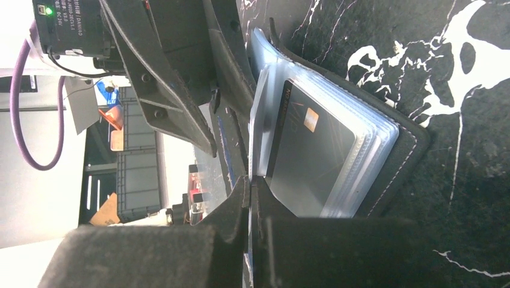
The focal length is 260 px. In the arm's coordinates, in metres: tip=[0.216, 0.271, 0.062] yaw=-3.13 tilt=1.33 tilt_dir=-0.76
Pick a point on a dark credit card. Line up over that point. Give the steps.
Dark credit card: pixel (307, 156)
Where the gripper would land: (299, 175)
Gap right in the image ≈ 0.008 m
Gap up in the image ≈ 0.013 m
Image right, in the arm's axes = (cos(yaw), sin(yaw)) = (cos(-3.13), sin(-3.13)) = (-1.000, -0.012)
Image up, in the arm's axes = (-sin(yaw), cos(yaw)) = (0.012, -1.000)
Move = gap right × image right + gap up × image up = 0.008 × (-1.000, -0.012) + 0.013 × (0.012, -1.000) = (-0.008, -0.013) m
Goal = tip + move = (0.216, 0.271) + (-0.008, -0.013) = (0.208, 0.258) m
Length of the move = √((-0.008)² + (-0.013)²) = 0.015 m
Lined up before moving (within 0.02 m)? 0.015 < 0.02, so yes
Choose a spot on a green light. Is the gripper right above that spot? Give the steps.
Green light: pixel (49, 11)
Where the gripper would land: (299, 175)
Gap right in the image ≈ -0.114 m
Gap up in the image ≈ 0.115 m
Image right, in the arm's axes = (cos(yaw), sin(yaw)) = (cos(-3.13), sin(-3.13)) = (-1.000, -0.012)
Image up, in the arm's axes = (-sin(yaw), cos(yaw)) = (0.012, -1.000)
Move = gap right × image right + gap up × image up = -0.114 × (-1.000, -0.012) + 0.115 × (0.012, -1.000) = (0.115, -0.114) m
Goal = tip + move = (0.216, 0.271) + (0.115, -0.114) = (0.331, 0.157) m
Length of the move = √(0.115² + (-0.114)²) = 0.162 m
Lined up (within 0.02 m)? 0.162 ≥ 0.02, so no
